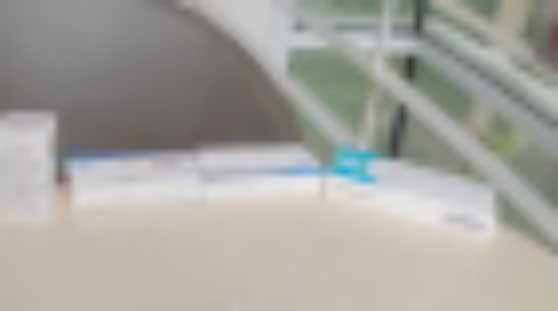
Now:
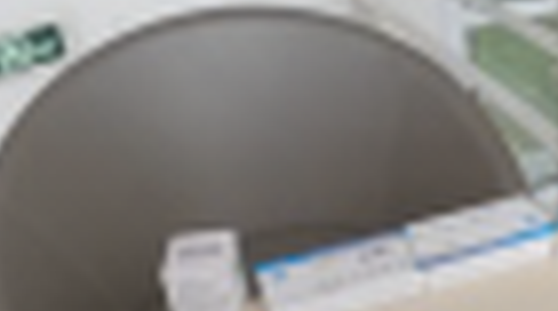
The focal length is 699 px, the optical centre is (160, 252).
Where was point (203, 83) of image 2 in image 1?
[39, 34]
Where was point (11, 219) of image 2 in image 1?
out of view
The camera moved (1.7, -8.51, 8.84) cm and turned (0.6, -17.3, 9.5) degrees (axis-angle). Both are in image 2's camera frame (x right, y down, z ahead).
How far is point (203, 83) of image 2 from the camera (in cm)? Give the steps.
In image 1: (39, 34)
Lens distortion: too large to triangulate
Estimated depth: about 108.8 cm
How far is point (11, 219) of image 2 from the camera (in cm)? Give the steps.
In image 1: out of view, so can't triangulate
Estimated depth: about 99.5 cm
